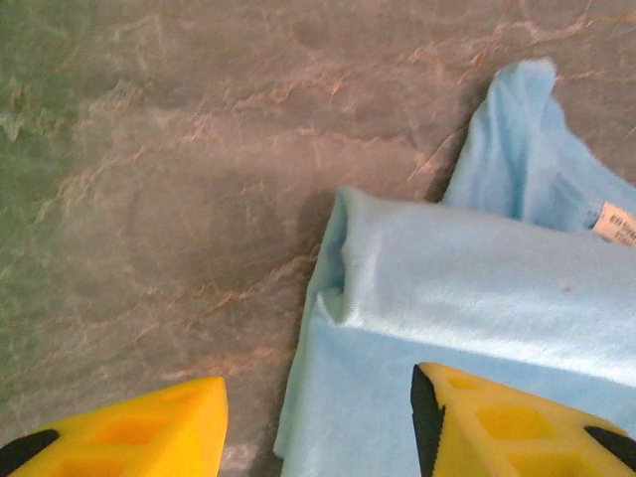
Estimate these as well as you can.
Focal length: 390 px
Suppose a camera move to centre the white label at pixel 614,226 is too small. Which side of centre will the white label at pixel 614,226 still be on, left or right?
right

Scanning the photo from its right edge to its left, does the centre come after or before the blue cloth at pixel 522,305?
after

